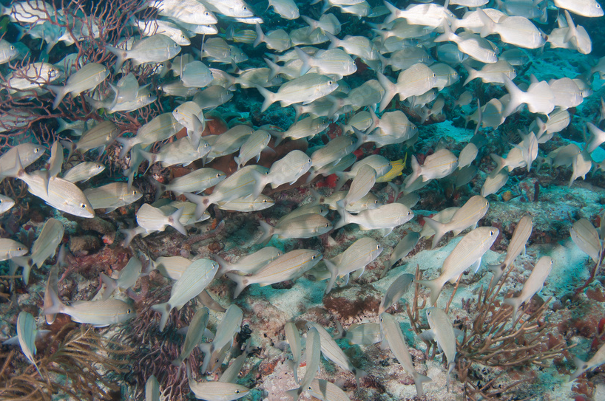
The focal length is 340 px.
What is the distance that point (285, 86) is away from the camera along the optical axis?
4.07 m

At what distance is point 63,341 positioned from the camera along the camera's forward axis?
10.9ft

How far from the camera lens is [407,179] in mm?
4011

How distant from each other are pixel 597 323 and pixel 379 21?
10.4m

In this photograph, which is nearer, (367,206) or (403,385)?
(403,385)

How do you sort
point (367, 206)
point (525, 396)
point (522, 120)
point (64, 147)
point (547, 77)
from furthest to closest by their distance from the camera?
point (547, 77) > point (522, 120) > point (64, 147) > point (367, 206) > point (525, 396)

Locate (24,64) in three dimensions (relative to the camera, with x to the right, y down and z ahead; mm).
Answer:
(-5578, -2755, 7209)

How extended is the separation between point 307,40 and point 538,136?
4.18 m

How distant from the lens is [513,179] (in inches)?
225

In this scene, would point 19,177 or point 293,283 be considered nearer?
point 19,177

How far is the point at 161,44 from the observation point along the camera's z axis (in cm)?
432

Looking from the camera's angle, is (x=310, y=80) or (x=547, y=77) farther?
(x=547, y=77)

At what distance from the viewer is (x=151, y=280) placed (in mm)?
4201

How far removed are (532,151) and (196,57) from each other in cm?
629

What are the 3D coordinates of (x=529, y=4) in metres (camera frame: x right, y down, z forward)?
(4.22, -3.63, 5.95)

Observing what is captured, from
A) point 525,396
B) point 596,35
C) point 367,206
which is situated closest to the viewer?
point 525,396

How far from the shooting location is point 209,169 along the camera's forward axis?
363 cm

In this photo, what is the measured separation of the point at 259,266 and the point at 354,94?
2551mm

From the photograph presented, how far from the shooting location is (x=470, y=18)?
194 inches

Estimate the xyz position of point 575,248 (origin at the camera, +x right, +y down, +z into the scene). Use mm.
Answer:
(3565, 627, 4185)

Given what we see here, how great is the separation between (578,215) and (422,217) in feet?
7.92

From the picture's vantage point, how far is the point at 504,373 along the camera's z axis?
2.98m

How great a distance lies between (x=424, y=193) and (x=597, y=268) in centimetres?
232
